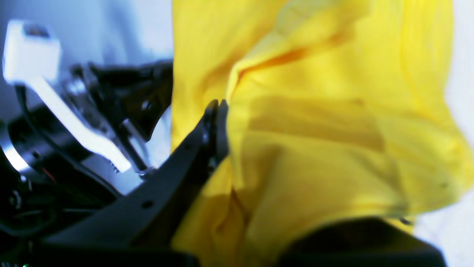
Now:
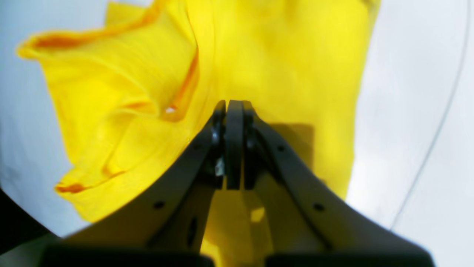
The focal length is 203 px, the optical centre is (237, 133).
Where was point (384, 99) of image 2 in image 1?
[458, 59]
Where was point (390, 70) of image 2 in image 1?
[464, 28]
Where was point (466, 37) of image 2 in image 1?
out of view
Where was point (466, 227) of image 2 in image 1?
out of view
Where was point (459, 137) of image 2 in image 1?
out of view
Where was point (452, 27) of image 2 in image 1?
out of view
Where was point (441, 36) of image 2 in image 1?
out of view
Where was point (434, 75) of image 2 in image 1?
out of view
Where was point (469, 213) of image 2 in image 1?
out of view
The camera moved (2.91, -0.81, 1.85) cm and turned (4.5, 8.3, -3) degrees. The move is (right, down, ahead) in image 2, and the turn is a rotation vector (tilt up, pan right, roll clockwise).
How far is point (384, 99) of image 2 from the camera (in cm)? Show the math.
In image 1: (458, 59)
Lens distortion: too large to triangulate
Depth by eye ≈ 14.3 cm
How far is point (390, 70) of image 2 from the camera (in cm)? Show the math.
In image 1: (464, 28)
Lens distortion: too large to triangulate
Depth by eye ≈ 14.0 cm
